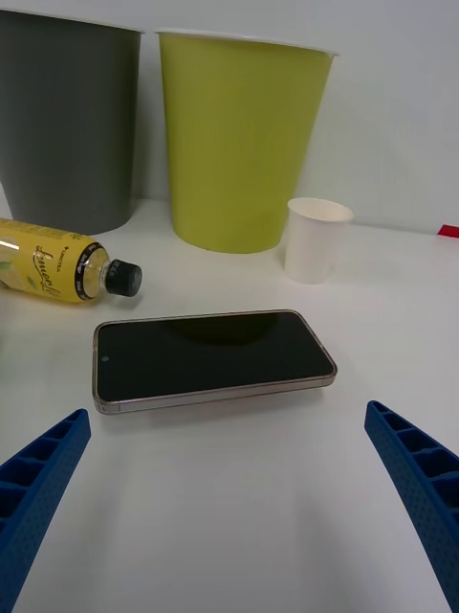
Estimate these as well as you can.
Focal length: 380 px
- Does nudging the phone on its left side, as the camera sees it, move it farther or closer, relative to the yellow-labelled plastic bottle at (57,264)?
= farther
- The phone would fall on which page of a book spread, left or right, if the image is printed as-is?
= left
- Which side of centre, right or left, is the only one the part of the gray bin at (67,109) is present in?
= left
